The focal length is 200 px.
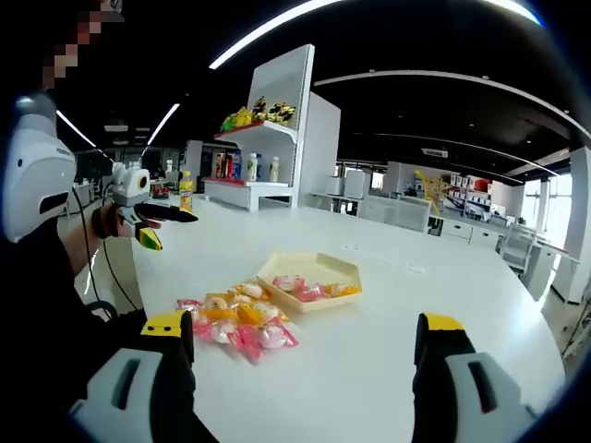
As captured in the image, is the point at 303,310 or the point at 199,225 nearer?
the point at 303,310

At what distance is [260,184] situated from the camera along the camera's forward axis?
1.098 meters

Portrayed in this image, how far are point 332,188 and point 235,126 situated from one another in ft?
6.253

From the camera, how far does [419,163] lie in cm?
566.1

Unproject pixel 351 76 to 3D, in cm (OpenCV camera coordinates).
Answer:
(73.7, -227.7, 233.8)

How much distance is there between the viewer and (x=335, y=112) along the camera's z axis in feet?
11.231

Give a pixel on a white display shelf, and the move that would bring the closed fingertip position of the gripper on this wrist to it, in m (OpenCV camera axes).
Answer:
(269,138), offset (-0.262, -0.658, 1.174)

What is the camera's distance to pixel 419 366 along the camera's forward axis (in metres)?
0.057

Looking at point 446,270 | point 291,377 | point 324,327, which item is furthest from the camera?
point 446,270

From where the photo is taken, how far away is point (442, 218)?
1882 mm

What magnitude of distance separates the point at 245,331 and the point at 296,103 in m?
1.378

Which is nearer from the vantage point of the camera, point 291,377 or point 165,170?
point 291,377

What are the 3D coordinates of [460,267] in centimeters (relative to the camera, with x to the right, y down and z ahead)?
(54.1, 15.6, 50.1)

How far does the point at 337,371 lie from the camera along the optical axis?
18.4 cm

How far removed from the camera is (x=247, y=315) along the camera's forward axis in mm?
242

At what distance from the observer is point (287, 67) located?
119.5cm

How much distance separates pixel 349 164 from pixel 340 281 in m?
5.893

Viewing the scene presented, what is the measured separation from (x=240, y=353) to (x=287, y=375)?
0.219ft

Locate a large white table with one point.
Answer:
(389, 351)
